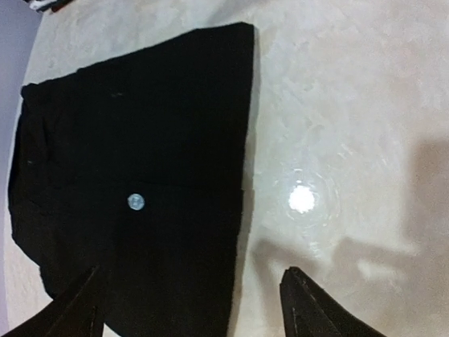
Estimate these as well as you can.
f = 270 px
1. Estimate how much forward motion is left before the fingertips come level with the white button near [136, 200]. (Unit: centimetres) Leave out the unit.
8.8
2. Looking at the wrist camera feed, what's the up/down separation between the black cloth near [148, 122] and the gripper's pointing line? (Unit: centimetres)
1.6 up
3. How far across, left or right, is the black cloth near [148, 122] from the jaws? (Unit: centimetres)
3.3 to the left
4. Left or right: which way must the jaws travel to line up with the white button near [136, 200]?
left
5. Looking down the gripper's axis, how far ahead of the tips is the black cloth near [148, 122]? (Unit: centimetres) Leave out the unit.
12.4
